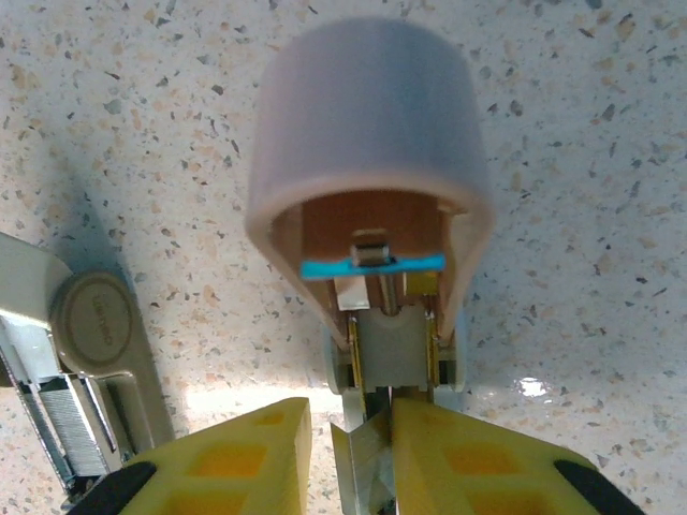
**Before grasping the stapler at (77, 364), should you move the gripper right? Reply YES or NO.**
NO

